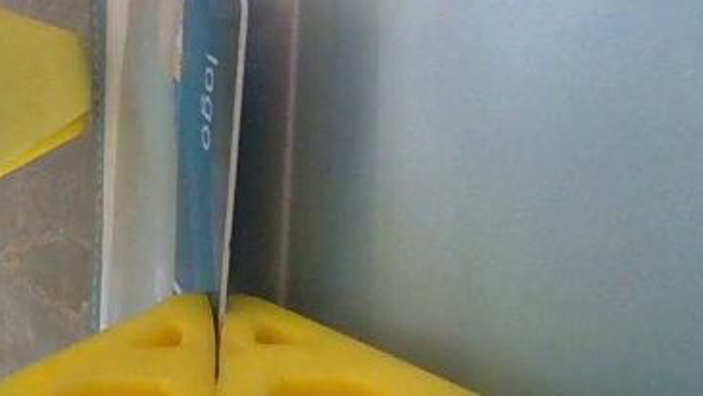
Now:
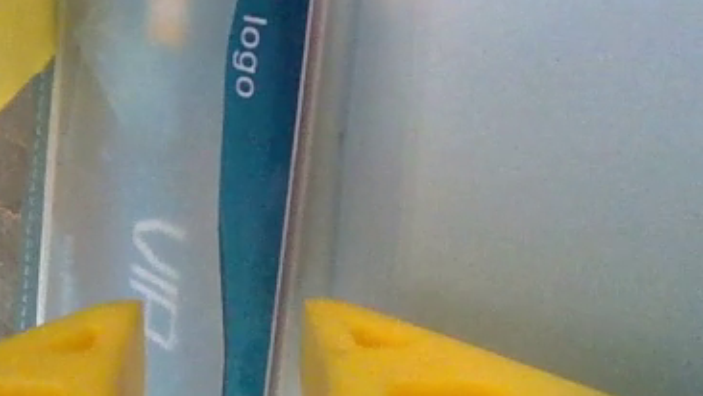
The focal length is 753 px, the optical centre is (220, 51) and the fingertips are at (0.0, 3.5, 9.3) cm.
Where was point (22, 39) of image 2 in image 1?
[41, 94]
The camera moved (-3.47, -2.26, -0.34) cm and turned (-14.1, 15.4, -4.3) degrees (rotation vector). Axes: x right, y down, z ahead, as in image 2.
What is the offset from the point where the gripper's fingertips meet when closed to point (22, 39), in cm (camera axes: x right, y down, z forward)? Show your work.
Match in image 1: (41, 94)
Lens distortion: small
Corrected for the turn = (41, 94) rotated by (14.1, -15.4, 4.3) degrees = (-196, -124)
Parallax in x = -196 - 22 = -218 px
Pixels from centre = -196 - 220 = -416 px
Depth = (focal length * move right - pixels from centre * move ahead) / parallax = (753 * (-3.47) - (-416) * (-0.34)) / (-218) = (-2612.91 - 141.44) / (-218) = -2754.35 / (-218) = 12.6 cm
Right of the camera = (x - centre x) * depth / focal length = (22 - 220) * 12.6 / 753 = -3.3 cm
Down from the camera = (y - centre y) * depth / focal length = (39 - 51) * 12.6 / 753 = -0.2 cm
Offset = (right, down, depth) - fingertips = (-3.3, -0.2, 12.6) - (0.0, 3.5, 9.3) = (-3.3, -3.7, 3.3) cm
Between the fingers? no
